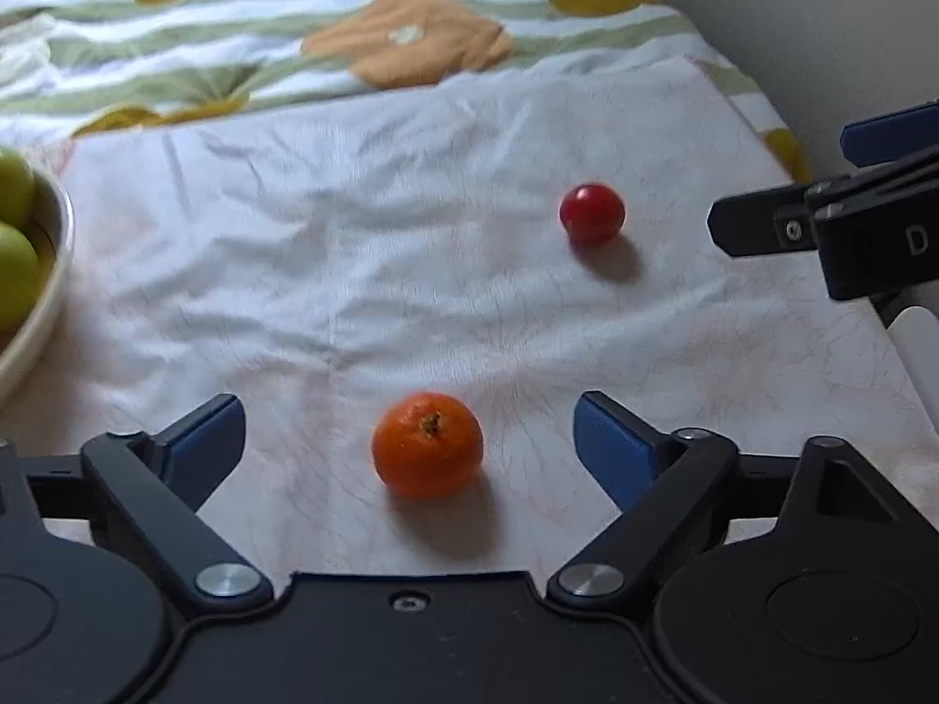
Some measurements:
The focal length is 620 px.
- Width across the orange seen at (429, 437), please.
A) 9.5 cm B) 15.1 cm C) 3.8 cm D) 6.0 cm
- C
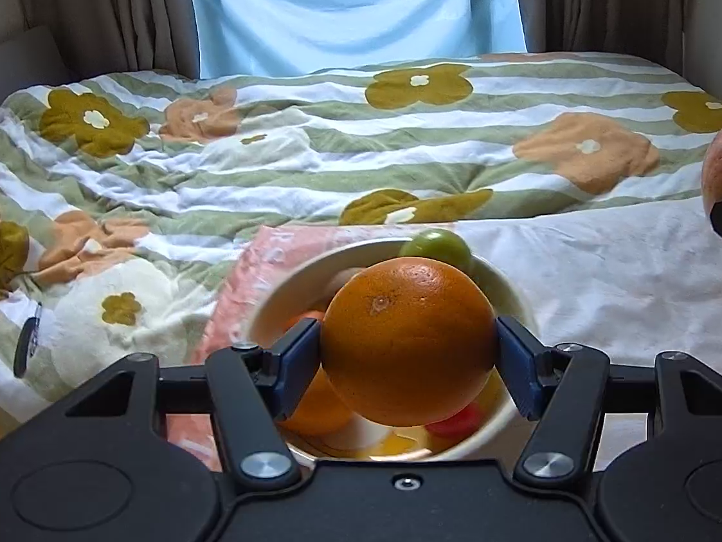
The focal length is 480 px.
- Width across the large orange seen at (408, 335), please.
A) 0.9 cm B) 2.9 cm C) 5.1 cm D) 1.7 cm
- C
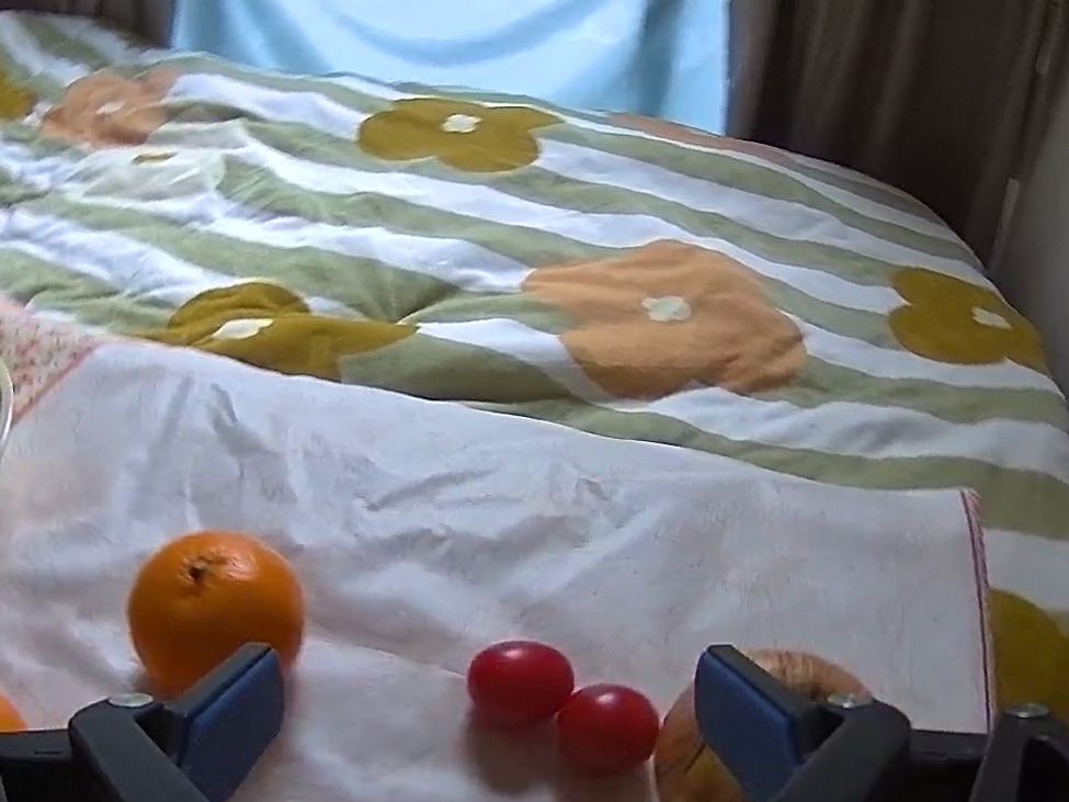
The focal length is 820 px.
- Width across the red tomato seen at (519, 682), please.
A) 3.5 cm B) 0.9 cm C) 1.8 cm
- A
